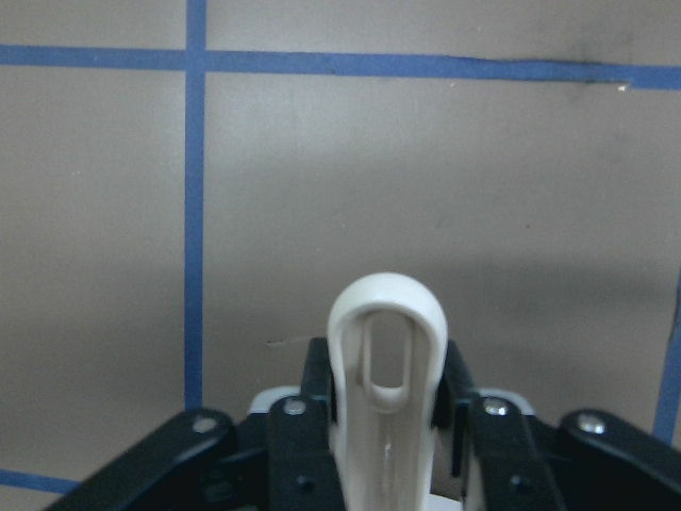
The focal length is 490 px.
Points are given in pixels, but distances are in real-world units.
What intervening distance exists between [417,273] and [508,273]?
0.04 m

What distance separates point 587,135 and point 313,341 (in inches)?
6.37

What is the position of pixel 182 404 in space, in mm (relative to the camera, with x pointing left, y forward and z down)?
(89, 270, 82)

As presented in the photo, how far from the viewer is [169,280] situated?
10.23 inches

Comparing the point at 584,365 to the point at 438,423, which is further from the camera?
the point at 584,365

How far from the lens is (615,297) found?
0.23 m

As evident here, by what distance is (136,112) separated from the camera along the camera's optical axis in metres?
0.25

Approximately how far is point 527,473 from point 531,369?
167 mm

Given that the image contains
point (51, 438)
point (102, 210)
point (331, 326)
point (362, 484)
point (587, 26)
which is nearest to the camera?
point (331, 326)

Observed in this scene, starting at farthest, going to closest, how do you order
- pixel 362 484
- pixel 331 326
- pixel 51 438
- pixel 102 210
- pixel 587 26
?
pixel 51 438 → pixel 102 210 → pixel 587 26 → pixel 362 484 → pixel 331 326

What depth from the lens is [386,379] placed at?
25.1cm

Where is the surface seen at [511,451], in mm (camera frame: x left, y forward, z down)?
(-30, 89, 36)

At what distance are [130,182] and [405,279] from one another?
18.2cm

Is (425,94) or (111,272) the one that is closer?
(425,94)

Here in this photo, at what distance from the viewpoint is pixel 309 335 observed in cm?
25.2

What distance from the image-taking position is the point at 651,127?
0.22 m

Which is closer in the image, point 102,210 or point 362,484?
point 362,484

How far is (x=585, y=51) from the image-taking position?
0.713 feet

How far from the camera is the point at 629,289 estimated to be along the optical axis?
0.23 metres

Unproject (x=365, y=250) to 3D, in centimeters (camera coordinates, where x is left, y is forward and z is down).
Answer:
(-1.0, 24.2, -0.2)

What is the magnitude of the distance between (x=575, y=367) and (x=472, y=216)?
88 millimetres

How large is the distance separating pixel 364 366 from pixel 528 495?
71 millimetres

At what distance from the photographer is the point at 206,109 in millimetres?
245
